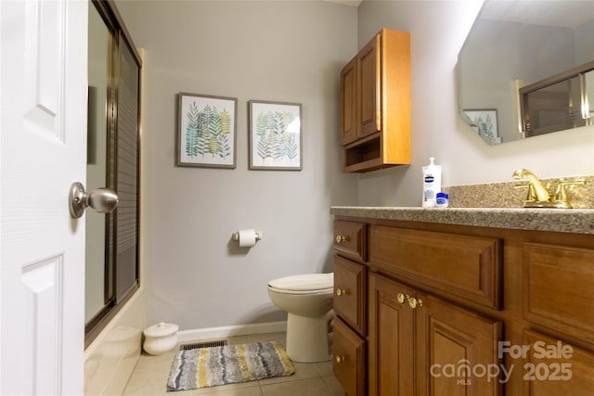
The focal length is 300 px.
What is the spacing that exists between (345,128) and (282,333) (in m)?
1.57

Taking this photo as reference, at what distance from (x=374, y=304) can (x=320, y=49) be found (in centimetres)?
206

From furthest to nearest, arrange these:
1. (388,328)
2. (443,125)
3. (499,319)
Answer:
(443,125), (388,328), (499,319)

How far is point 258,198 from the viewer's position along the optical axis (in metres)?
2.21

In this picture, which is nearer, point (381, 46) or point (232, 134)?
point (381, 46)

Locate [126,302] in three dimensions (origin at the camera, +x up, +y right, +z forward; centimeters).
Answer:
(-56, -91, 159)

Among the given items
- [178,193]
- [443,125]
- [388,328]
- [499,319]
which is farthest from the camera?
[178,193]

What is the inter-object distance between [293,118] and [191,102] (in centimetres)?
75

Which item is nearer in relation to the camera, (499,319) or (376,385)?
(499,319)

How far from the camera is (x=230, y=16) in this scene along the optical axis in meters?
2.17

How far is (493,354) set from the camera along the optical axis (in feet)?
1.93

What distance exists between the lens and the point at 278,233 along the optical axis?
2252mm

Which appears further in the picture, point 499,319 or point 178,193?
point 178,193

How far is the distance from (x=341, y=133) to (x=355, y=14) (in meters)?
1.05

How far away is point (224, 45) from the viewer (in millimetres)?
2168

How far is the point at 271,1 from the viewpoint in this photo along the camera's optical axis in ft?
7.39

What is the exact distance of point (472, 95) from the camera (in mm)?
1381

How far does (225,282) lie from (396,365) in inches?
59.1

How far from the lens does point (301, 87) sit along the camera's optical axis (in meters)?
2.32

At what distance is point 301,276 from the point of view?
1970 millimetres

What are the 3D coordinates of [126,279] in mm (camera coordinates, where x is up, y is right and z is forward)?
(-459, -958, 1667)

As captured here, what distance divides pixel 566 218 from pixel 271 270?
6.35ft

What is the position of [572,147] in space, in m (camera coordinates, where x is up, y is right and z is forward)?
(0.17, 0.93, 1.00)
